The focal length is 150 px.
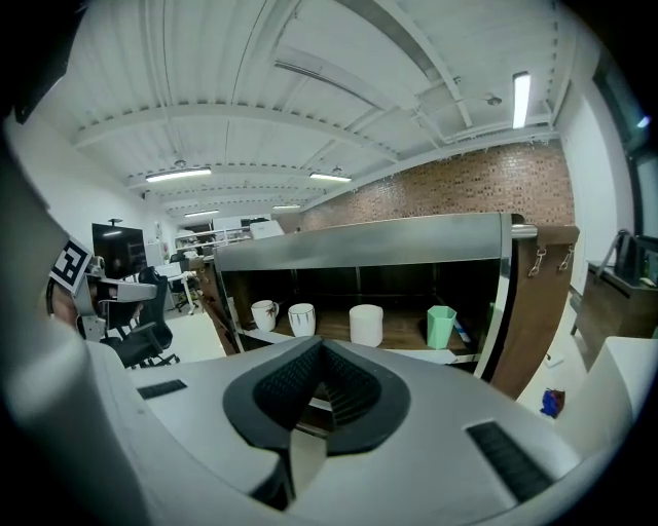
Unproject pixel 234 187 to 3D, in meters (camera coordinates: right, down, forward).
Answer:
(-2.599, -2.133, 3.788)

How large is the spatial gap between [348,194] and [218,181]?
147.11 inches

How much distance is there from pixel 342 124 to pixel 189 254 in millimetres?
4266

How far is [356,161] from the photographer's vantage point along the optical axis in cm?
347.1

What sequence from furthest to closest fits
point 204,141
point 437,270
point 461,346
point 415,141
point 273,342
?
point 415,141, point 204,141, point 437,270, point 273,342, point 461,346

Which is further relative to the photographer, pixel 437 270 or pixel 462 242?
pixel 437 270

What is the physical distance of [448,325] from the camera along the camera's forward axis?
0.284 meters

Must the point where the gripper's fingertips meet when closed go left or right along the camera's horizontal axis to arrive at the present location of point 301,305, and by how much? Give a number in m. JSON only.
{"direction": "left", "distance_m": 0.069}

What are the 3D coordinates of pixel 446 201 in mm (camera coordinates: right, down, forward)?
(2503, -1260, 2630)

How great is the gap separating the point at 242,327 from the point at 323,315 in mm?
315

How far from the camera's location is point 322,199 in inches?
213.47

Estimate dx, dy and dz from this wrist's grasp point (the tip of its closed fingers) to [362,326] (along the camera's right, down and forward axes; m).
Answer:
(0.095, 0.104, 0.252)

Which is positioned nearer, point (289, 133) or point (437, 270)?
point (437, 270)

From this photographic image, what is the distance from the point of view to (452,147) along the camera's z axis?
2150 mm

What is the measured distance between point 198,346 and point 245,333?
1691 millimetres

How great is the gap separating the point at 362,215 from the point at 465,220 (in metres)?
4.524

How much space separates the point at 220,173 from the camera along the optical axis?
2.615 m

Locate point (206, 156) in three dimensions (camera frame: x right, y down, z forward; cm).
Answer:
(-222.6, -196.2, 210.4)

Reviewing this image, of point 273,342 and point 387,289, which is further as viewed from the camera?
point 387,289

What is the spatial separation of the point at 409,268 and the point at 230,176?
4.197 metres

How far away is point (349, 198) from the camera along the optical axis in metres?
4.704

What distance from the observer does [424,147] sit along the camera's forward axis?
8.849 feet

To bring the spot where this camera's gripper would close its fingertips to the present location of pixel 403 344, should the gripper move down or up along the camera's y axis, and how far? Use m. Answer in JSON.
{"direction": "down", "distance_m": 0.160}

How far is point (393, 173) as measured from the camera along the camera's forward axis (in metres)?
3.416

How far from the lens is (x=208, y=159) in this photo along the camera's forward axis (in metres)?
2.229

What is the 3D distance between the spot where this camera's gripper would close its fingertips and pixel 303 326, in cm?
34.1

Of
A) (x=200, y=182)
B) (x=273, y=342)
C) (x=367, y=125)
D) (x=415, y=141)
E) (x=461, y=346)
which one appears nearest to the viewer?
(x=461, y=346)
